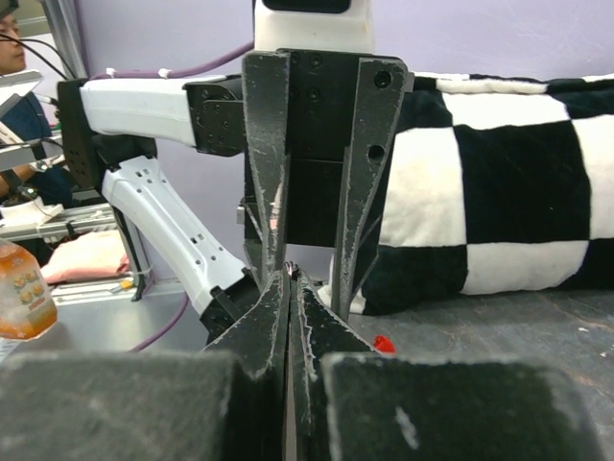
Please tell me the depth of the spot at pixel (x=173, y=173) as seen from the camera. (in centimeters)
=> Somewhere near 74.2 cm.
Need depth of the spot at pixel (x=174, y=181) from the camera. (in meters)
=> 0.747 m.
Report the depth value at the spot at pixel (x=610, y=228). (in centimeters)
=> Roughly 52.3 cm.
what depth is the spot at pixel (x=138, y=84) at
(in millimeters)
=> Depth: 385 mm.
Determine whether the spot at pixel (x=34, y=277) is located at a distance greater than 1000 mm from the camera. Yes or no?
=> no
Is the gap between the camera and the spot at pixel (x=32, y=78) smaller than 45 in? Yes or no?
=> yes
